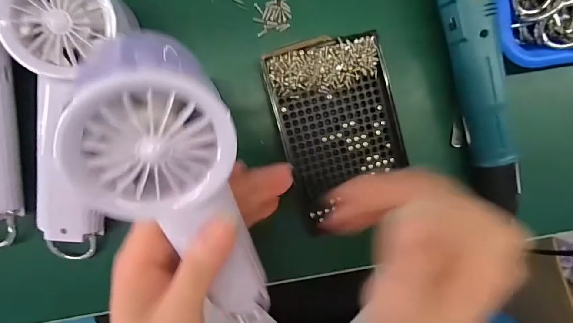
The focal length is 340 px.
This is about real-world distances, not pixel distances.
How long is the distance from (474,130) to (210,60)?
21.3cm

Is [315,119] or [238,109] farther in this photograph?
[238,109]

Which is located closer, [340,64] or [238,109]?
[340,64]

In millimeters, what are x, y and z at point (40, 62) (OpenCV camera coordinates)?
(-139, -56, 190)

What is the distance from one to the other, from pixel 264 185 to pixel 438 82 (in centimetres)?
16.9

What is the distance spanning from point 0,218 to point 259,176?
0.185 metres

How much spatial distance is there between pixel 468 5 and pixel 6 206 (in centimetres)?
34.6

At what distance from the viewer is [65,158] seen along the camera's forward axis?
115 millimetres

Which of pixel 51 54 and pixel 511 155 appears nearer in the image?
pixel 51 54

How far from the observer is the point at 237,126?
283 millimetres

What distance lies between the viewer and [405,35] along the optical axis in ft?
0.896

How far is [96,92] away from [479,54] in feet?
0.789

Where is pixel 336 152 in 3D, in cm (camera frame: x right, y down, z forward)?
(3.8, -0.7, 25.5)

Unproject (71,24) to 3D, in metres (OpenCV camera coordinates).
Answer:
(-0.122, -0.078, 0.192)

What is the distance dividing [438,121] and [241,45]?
172mm

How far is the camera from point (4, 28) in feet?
0.597

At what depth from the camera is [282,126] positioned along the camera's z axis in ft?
0.816

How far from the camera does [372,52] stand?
0.805 feet

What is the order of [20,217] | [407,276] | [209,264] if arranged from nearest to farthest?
[407,276], [209,264], [20,217]

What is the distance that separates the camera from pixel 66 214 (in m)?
0.225

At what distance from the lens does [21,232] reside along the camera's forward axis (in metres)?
0.244

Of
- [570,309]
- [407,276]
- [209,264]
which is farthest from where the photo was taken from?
[570,309]

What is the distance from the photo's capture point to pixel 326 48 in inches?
9.38
